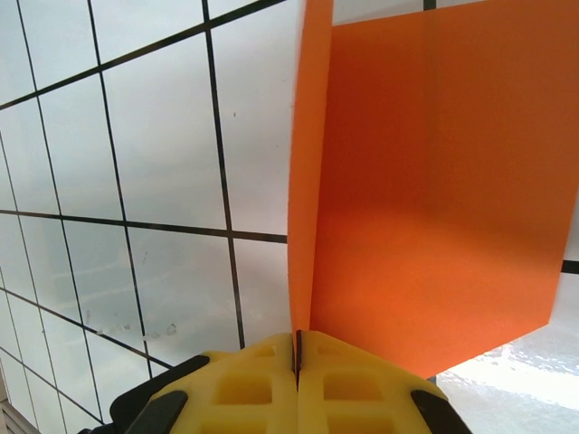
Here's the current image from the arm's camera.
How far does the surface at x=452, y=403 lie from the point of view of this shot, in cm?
13.3cm
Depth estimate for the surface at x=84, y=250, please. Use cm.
28.7cm
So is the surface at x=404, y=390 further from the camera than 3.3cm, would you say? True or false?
true
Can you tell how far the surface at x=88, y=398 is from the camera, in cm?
34.7cm
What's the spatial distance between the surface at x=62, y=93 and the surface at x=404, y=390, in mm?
295mm
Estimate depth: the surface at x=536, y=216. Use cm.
10.5cm
